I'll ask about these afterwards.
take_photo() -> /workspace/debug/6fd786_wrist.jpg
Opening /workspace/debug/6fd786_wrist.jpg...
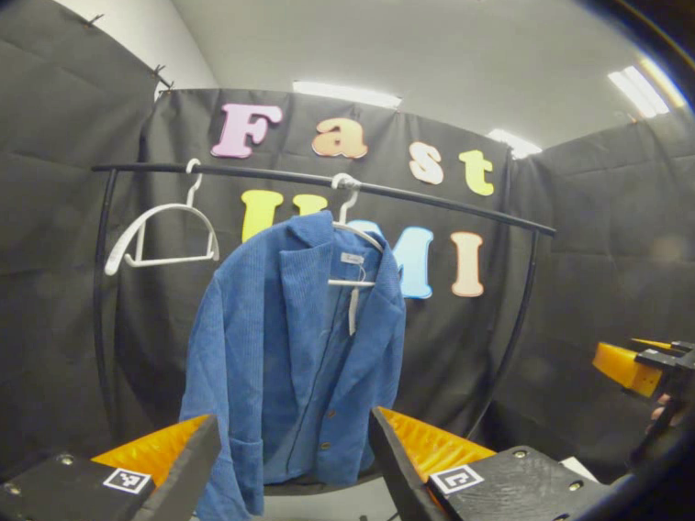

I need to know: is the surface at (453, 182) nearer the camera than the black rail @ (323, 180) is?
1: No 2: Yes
1: No
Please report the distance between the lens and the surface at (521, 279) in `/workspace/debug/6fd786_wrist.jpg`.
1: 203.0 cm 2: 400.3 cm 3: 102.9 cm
3: 102.9 cm
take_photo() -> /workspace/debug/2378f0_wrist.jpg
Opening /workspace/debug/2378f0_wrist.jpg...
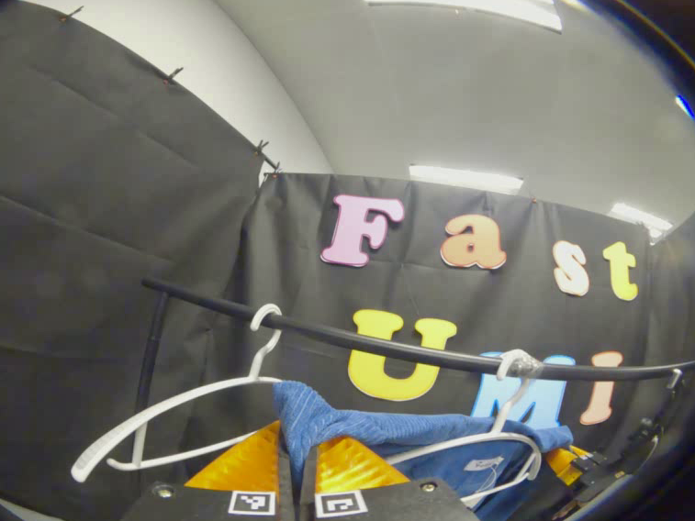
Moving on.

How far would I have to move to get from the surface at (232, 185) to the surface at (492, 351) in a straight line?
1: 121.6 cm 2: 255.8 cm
1: 121.6 cm
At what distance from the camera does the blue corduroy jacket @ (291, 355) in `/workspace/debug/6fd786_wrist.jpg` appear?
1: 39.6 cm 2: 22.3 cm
1: 39.6 cm
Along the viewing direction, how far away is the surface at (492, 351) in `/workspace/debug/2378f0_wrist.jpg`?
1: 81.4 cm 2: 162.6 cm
1: 81.4 cm
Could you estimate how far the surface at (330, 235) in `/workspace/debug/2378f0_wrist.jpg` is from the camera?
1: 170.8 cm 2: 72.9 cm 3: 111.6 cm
3: 111.6 cm
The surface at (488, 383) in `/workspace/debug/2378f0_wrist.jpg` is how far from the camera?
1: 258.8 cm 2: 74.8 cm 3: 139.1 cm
2: 74.8 cm
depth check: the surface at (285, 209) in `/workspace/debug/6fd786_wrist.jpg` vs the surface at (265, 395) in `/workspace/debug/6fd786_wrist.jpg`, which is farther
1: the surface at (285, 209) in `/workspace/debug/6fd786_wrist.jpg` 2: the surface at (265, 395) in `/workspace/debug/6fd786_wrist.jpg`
1: the surface at (285, 209) in `/workspace/debug/6fd786_wrist.jpg`
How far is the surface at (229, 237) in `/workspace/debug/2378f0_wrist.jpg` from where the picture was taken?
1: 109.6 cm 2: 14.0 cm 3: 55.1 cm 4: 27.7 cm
1: 109.6 cm
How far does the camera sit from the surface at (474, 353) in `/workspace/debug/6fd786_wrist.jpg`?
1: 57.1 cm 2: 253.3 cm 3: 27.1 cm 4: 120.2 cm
4: 120.2 cm
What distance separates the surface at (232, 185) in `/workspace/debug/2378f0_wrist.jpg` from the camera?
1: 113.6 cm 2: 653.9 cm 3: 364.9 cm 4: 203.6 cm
1: 113.6 cm
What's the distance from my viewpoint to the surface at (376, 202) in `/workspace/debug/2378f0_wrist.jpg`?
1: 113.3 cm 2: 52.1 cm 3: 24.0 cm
1: 113.3 cm
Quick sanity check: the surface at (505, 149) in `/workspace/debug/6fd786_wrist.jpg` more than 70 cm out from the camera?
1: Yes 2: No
1: Yes
